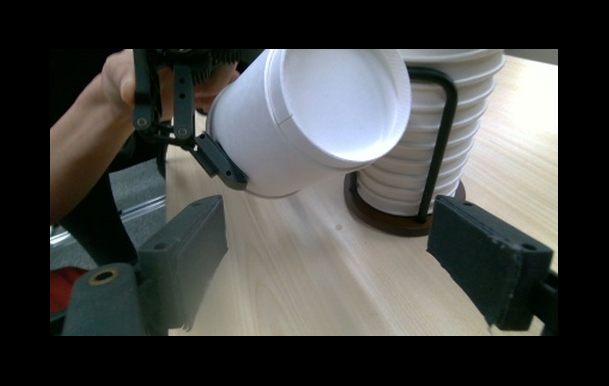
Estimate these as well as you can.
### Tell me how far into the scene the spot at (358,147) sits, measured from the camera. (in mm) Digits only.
103

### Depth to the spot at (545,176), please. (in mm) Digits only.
245

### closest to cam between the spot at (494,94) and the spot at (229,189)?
spot at (229,189)

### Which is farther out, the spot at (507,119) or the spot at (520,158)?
spot at (507,119)

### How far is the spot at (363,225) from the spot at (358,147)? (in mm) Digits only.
139

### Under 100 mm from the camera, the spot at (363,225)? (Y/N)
N

